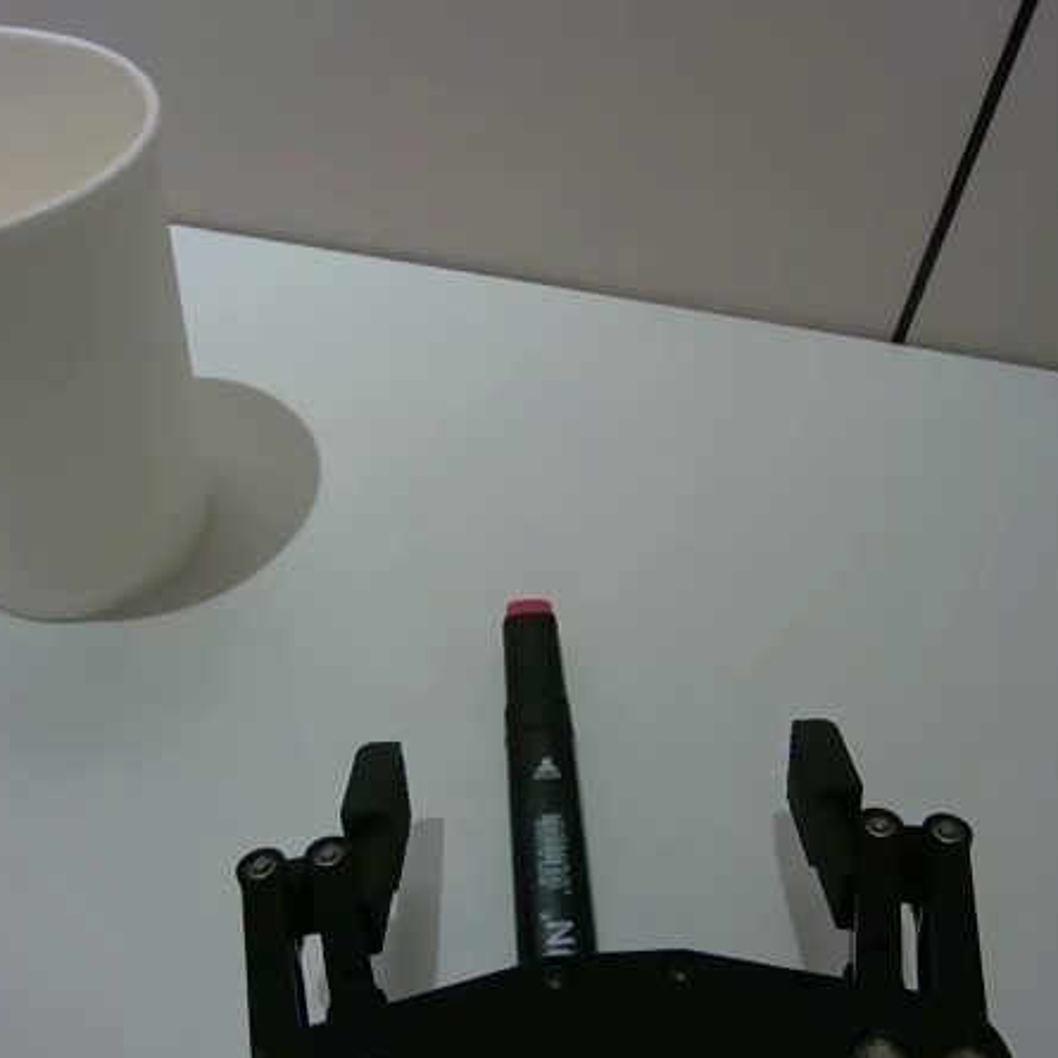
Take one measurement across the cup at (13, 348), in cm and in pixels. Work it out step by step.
Actual size ≈ 13.7 cm
Endpoints: (13, 29), (13, 612)
Size in the image = 612 - 29 = 583 px
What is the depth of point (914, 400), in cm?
31.4
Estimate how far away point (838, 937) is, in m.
0.200
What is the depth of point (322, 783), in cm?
21.6
